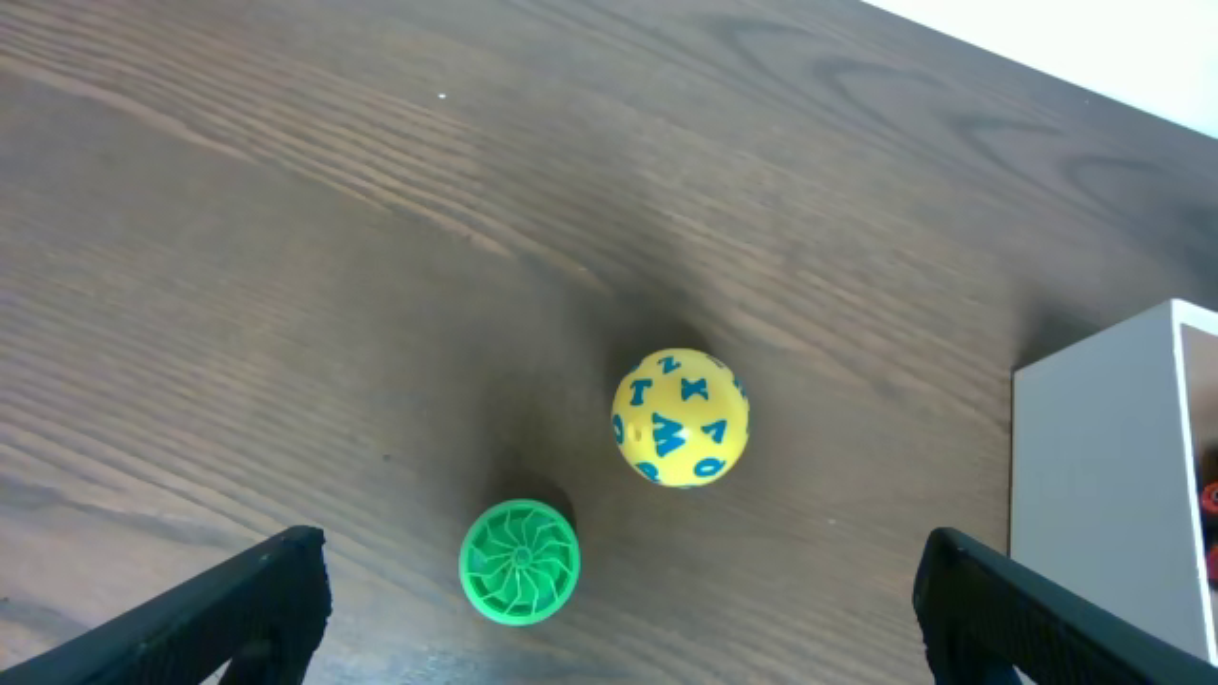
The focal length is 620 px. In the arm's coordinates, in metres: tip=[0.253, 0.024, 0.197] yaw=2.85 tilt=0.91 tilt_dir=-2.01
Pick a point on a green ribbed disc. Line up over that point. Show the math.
Green ribbed disc: at (518, 560)
Where the gripper would land: (526, 607)
Error right in the image ≈ -0.005 m
Error up in the image ≈ 0.018 m
Image right, in the arm's axes = (cos(yaw), sin(yaw)) = (cos(2.85), sin(2.85)) = (-0.958, 0.287)
Image up, in the arm's axes = (-sin(yaw), cos(yaw)) = (-0.287, -0.958)
Move = error right × image right + error up × image up = -0.005 × (-0.958, 0.287) + 0.018 × (-0.287, -0.958) = (0.000, -0.019) m
Target = tip + move = (0.253, 0.024) + (0.000, -0.019) = (0.253, 0.005) m
Distance to move = √(0.000² + (-0.019)²) = 0.019 m
Lined up before moving (within 0.02 m)? 0.019 < 0.02, so yes
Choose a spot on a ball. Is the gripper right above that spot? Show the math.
Ball: at (680, 419)
Where the gripper would land: (526, 607)
Error right in the image ≈ 0.057 m
Error up in the image ≈ 0.074 m
Image right, in the arm's axes = (cos(yaw), sin(yaw)) = (cos(2.85), sin(2.85)) = (-0.958, 0.287)
Image up, in the arm's axes = (-sin(yaw), cos(yaw)) = (-0.287, -0.958)
Move = error right × image right + error up × image up = 0.057 × (-0.958, 0.287) + 0.074 × (-0.287, -0.958) = (-0.076, -0.055) m
Target = tip + move = (0.253, 0.024) + (-0.076, -0.055) = (0.177, -0.031) m
Distance to move = √((-0.076)² + (-0.055)²) = 0.094 m
Lined up (within 0.02 m)? 0.094 ≥ 0.02, so no
